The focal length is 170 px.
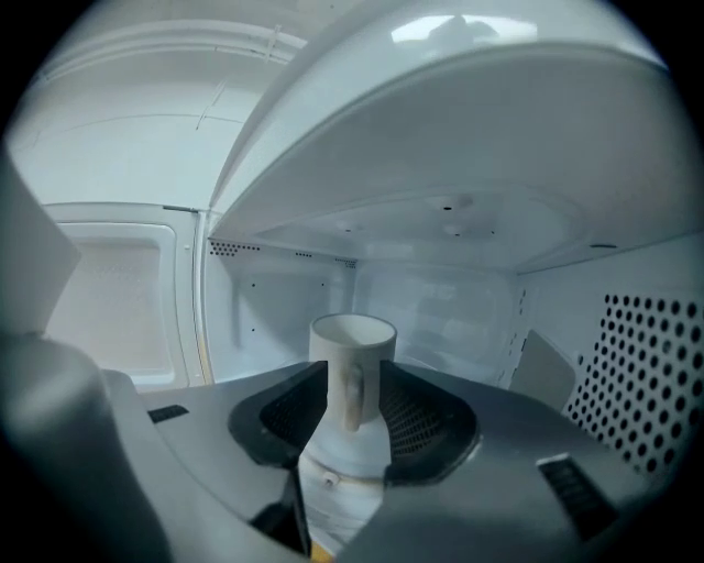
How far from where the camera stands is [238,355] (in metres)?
0.181

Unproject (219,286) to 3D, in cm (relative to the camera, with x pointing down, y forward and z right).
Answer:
(0.7, 15.8, -15.1)

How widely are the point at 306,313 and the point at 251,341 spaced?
0.099 metres

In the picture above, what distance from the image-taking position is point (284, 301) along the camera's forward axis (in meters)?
0.236

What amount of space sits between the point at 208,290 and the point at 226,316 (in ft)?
0.121

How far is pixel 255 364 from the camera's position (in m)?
0.202

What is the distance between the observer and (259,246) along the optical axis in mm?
192

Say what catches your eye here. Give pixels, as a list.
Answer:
- white ceramic cup [353, 355]

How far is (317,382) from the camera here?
9.1 centimetres

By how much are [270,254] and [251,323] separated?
96 millimetres

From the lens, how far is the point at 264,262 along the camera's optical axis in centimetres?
20.1

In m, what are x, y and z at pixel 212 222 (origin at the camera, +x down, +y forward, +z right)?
(-0.058, 0.133, -0.141)

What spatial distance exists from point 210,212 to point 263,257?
8.3 cm

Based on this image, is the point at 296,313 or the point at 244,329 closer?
the point at 244,329

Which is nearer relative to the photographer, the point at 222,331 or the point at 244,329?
the point at 222,331

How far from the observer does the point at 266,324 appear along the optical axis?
0.709 ft

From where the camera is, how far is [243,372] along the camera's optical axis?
0.610 feet

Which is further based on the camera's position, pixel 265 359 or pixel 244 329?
pixel 265 359
